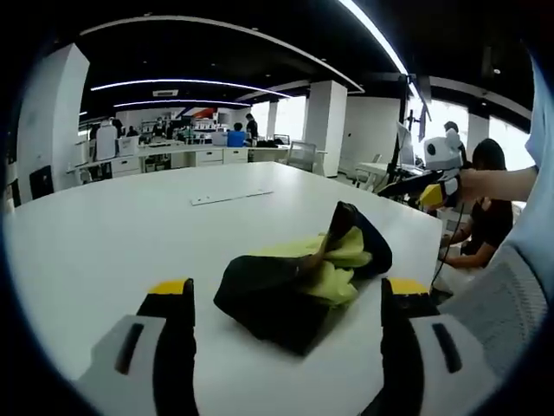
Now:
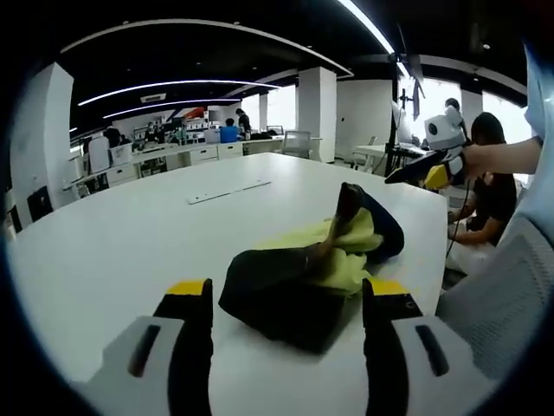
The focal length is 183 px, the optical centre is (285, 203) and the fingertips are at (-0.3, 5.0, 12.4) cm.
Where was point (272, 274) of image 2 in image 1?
[266, 279]
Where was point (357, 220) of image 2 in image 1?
[348, 237]
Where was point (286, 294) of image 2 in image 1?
[277, 298]
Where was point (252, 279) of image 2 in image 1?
[246, 281]
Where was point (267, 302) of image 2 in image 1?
[259, 304]
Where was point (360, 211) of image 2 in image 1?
[352, 230]
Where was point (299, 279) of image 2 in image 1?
[290, 286]
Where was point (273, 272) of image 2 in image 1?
[267, 278]
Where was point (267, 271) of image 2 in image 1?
[261, 276]
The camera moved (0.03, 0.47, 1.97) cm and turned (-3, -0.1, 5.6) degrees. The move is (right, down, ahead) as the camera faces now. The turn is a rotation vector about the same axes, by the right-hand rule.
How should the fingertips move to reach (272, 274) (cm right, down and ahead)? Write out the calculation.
In image 1: (266, 279)
Lens distortion: small
With the camera's turn undone = (266, 279) rotated by (3, 0.1, -5.6) degrees = (274, 269)
Parallax in y = 269 − 274 = -5 px, too small to triangulate
Estimated depth ≈ 17.0 cm
Right of the camera ≈ -1.3 cm
Down from the camera ≈ 7.0 cm
Offset = (right, down, depth) − fingertips = (-1.3, 7.0, 17.0) − (-0.3, 5.0, 12.4) = (-1.0, 2.0, 4.6) cm
Between the fingers? no
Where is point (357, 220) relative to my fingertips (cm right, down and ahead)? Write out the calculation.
In image 1: (348, 237)
Lens distortion: small
With the camera's turn undone = (348, 237) rotated by (3, 0.1, -5.6) degrees = (350, 221)
Parallax in x = 350 − 357 = -7 px, too small to triangulate
Estimated depth ≈ 23.6 cm
Right of the camera ≈ 9.7 cm
Down from the camera ≈ 2.4 cm
Offset = (right, down, depth) − fingertips = (9.7, 2.4, 23.6) − (-0.3, 5.0, 12.4) = (10.0, -2.6, 11.2) cm
Between the fingers? no
